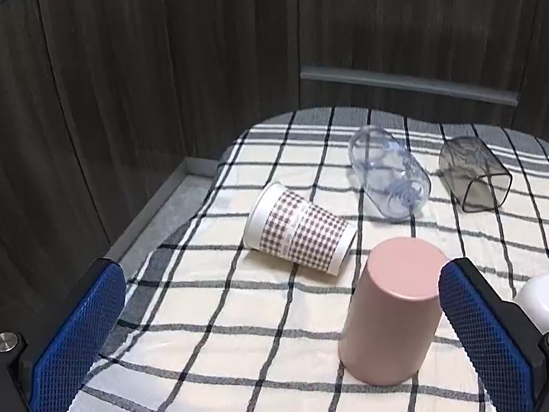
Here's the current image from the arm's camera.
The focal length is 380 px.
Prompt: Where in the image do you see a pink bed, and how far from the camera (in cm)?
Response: not in this picture

Prompt: What's the minimum gripper opening that fits around the checked paper cup?
Response: approx. 6 cm

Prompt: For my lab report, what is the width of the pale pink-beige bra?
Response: can't see any pale pink-beige bra

Prompt: Find a pink cup. Give the pixel, then the depth in cm.
Response: (390,309), 21 cm

